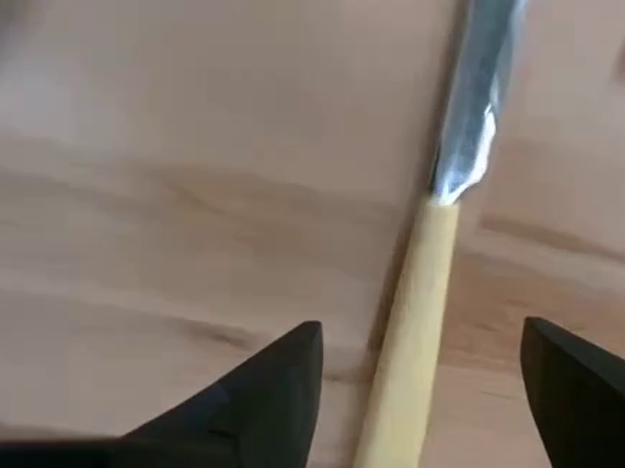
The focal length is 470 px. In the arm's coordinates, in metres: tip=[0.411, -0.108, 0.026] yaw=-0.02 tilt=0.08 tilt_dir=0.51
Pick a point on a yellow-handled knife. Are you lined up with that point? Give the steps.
Yellow-handled knife: pixel (404, 358)
Where the gripper would land: (407, 298)
Gap right in the picture ≈ -0.001 m
Gap up in the picture ≈ -0.018 m
Picture right, in the arm's axes = (cos(yaw), sin(yaw)) = (cos(-0.02), sin(-0.02)) = (1.000, -0.020)
Picture up, in the arm's axes = (-sin(yaw), cos(yaw)) = (0.020, 1.000)
Move = gap right * picture right + gap up * picture up = -0.001 * (1.000, -0.020) + (-0.018) * (0.020, 1.000) = (-0.001, -0.018) m
Target = tip + move = (0.411, -0.108) + (-0.001, -0.018) = (0.410, -0.126) m
Length of the move = sqrt((-0.001)^2 + (-0.018)^2) = 0.018 m
Lined up (within 0.02 m)? 0.018 < 0.02, so yes
